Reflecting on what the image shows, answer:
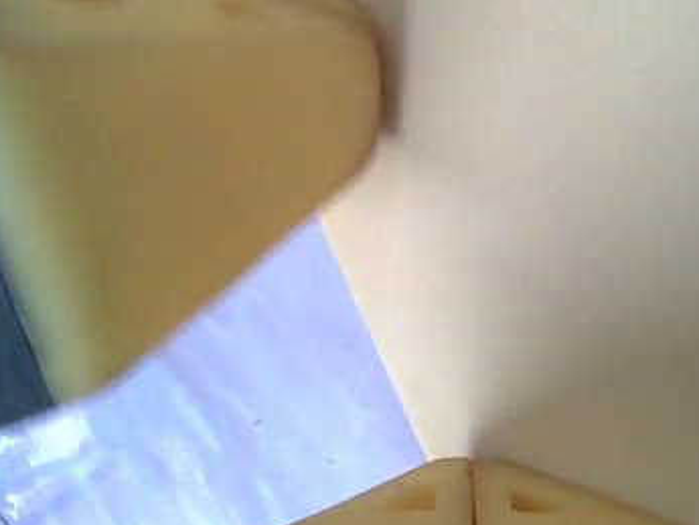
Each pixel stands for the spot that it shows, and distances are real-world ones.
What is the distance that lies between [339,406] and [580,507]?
4.1 centimetres

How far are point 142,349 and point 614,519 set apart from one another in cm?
4.6

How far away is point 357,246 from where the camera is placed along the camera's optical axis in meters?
0.096

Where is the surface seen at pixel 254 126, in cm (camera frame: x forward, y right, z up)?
(7.0, -0.8, 1.2)

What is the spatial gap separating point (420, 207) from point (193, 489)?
8.8 centimetres

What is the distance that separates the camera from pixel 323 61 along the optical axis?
0.073 m

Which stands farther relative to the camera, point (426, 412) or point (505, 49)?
point (426, 412)

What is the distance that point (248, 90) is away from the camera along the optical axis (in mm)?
68

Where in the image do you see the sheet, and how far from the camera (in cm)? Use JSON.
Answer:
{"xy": [631, 211], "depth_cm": 6.8}

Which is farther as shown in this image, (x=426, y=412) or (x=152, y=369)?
(x=152, y=369)

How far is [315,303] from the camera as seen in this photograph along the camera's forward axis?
0.107 m

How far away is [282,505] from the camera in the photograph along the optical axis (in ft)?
0.427

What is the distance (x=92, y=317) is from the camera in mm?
67

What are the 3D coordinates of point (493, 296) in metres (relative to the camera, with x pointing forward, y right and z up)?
(0.083, 0.015, -0.004)

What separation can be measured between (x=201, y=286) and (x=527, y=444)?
0.039 metres

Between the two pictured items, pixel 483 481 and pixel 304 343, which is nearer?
pixel 483 481

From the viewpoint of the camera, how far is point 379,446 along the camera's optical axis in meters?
0.107

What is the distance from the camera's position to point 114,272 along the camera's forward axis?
0.219ft
